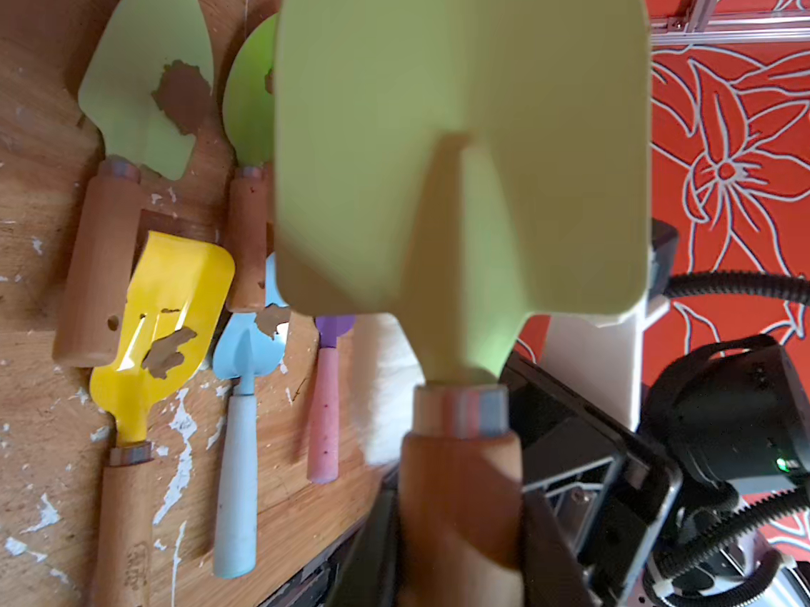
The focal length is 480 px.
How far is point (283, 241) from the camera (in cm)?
8.2
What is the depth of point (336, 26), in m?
0.080
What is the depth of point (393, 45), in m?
0.081
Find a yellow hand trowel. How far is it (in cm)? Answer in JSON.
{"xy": [176, 297], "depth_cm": 26.6}
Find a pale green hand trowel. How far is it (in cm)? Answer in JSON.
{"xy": [461, 56], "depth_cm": 8.1}
